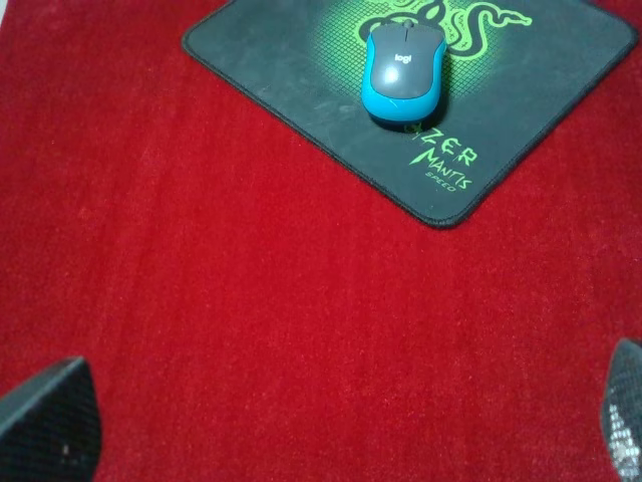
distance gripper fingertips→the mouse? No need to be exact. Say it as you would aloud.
Three hundred thirty-two millimetres
